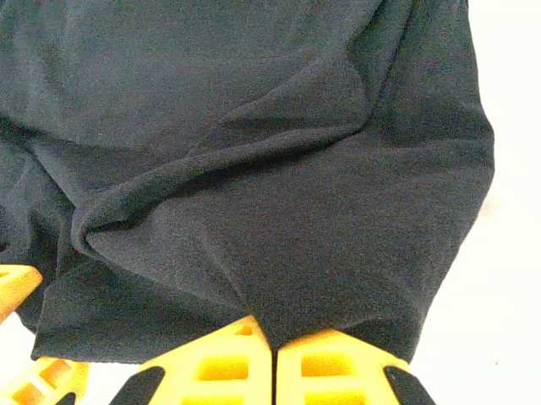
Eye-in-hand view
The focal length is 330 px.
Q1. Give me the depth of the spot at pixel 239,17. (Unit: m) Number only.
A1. 0.233

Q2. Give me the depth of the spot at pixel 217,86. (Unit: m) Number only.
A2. 0.224

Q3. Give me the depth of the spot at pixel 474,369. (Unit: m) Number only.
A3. 0.186

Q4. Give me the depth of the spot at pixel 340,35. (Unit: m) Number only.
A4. 0.191

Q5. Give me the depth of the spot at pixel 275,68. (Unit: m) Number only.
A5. 0.209

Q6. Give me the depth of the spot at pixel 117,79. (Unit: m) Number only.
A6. 0.257

